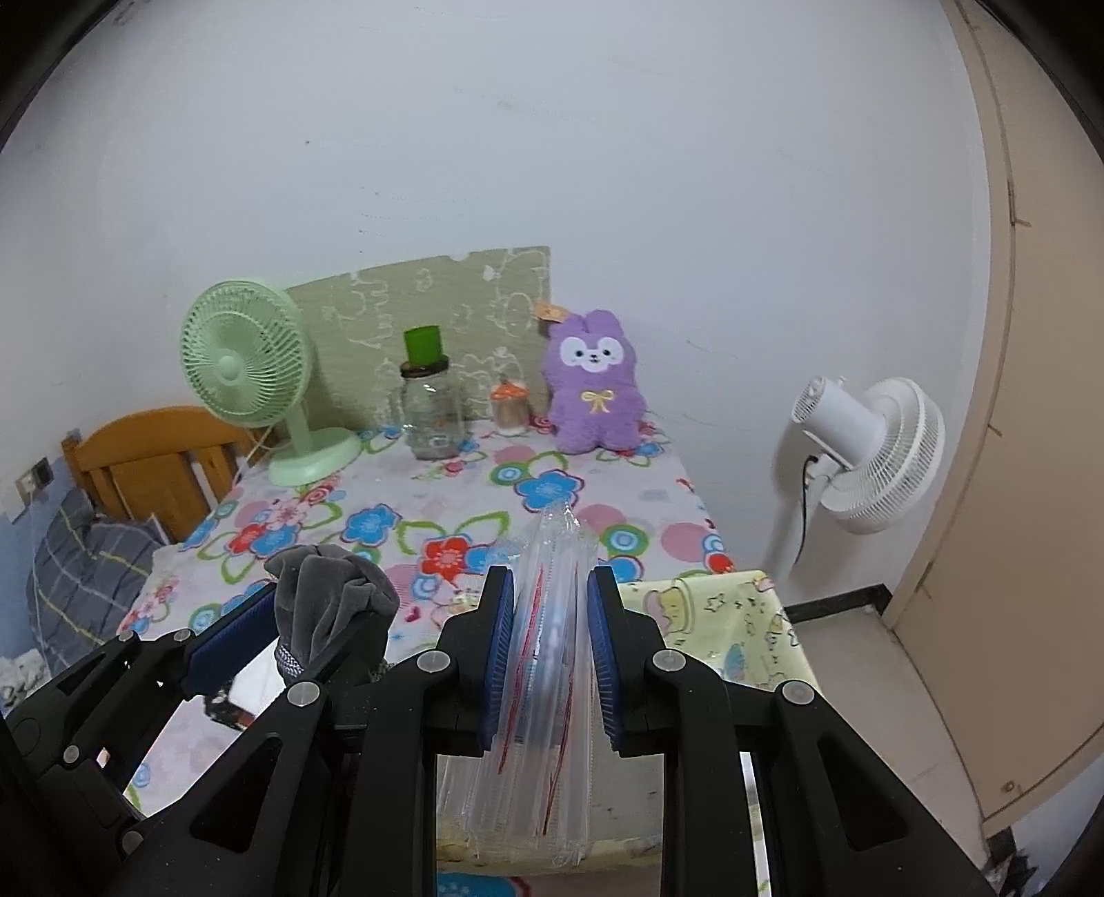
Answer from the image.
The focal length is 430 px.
[request] Planning a pinch grasp on the purple plush rabbit @ x=588, y=366: how wide is it? Round it.
[reply] 0.12 m.
[request] Check which of the purple plush rabbit @ x=588, y=366 and the grey velvet glove @ x=323, y=584 is farther from the camera.
[reply] The purple plush rabbit.
[request] What's the spatial distance between the purple plush rabbit @ x=588, y=366 and the grey velvet glove @ x=323, y=584? Round it.
[reply] 0.50 m.
[request] Please tell me the depth of the white floor fan @ x=883, y=440 as seen from the camera. Round it.
[reply] 0.52 m.
